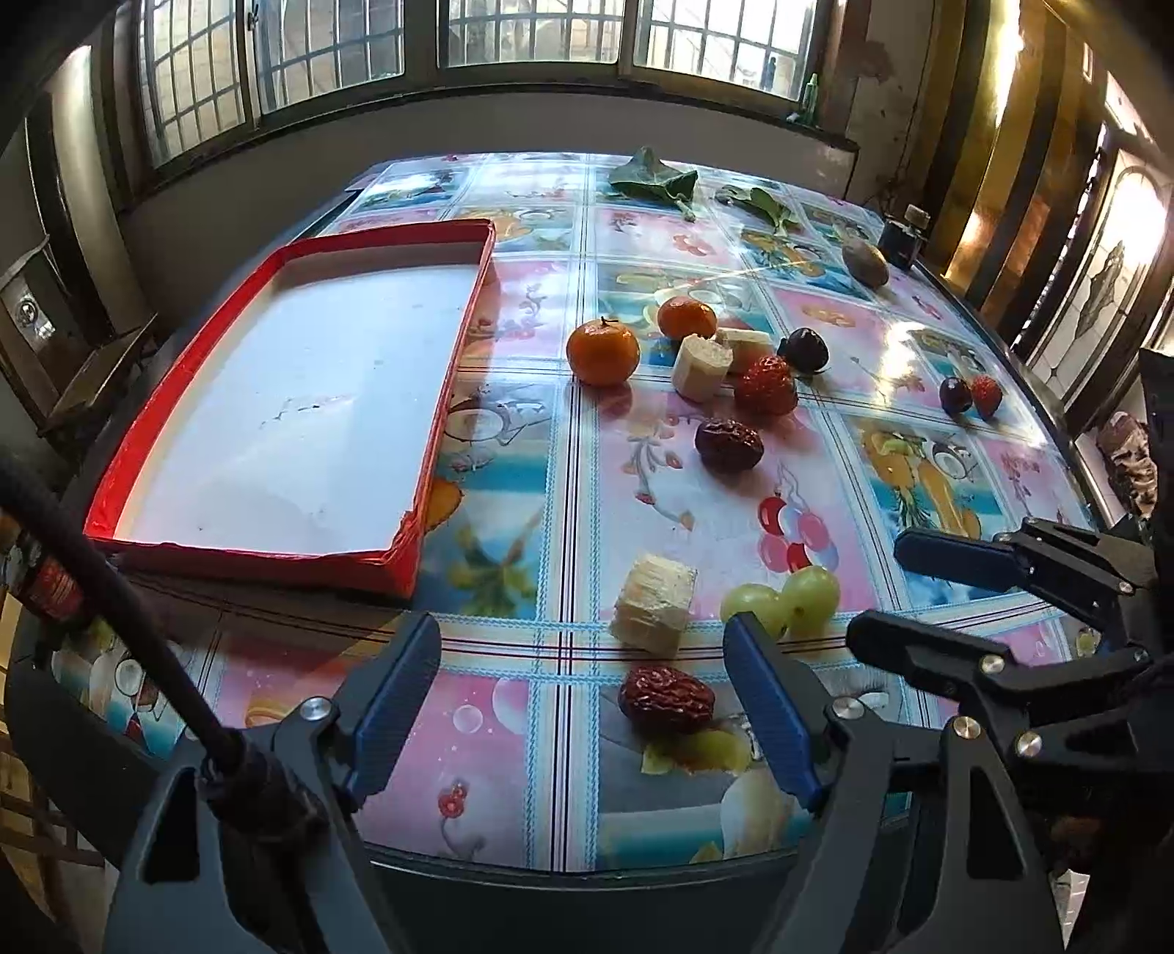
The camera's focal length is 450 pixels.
Query: Estimate the camera-relative 3D coordinates of the tangerine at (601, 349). Units: m. Axes: x right, y down, z forward.
Result: (0.009, -0.070, 0.208)
Query: how far is the red date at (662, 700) from the camera along each axis (x right, y down, z forward)? give three numbers in m.
Result: (0.023, 0.058, 0.118)
